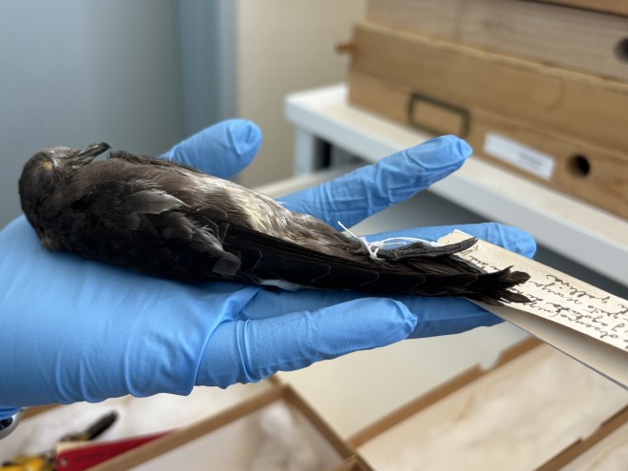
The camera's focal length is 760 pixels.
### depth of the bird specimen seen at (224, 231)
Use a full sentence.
The depth at the bird specimen seen at (224, 231) is 24.3 cm.

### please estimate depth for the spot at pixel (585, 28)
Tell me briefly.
The spot at pixel (585, 28) sits 31.0 cm from the camera.

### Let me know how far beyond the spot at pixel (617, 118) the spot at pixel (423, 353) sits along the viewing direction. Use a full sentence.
Relative to the camera, the spot at pixel (423, 353) is deeper than the spot at pixel (617, 118) by 6.9 cm.

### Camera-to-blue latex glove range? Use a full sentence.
The distance between the lens and the blue latex glove is 25.1 cm.

